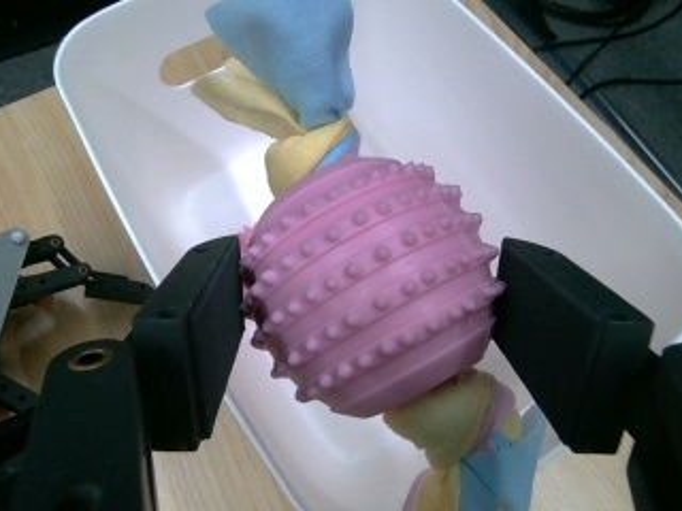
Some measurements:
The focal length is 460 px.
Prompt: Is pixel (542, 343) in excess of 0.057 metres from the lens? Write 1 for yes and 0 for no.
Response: 1

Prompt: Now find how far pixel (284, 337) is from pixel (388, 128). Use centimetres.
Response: 25.8 centimetres.

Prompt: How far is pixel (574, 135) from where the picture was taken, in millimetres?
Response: 205 millimetres.

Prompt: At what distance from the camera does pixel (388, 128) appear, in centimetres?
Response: 32.1 centimetres.

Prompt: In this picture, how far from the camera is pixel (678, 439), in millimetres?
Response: 59 millimetres.

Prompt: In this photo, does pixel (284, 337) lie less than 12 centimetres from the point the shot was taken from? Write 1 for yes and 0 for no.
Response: 1

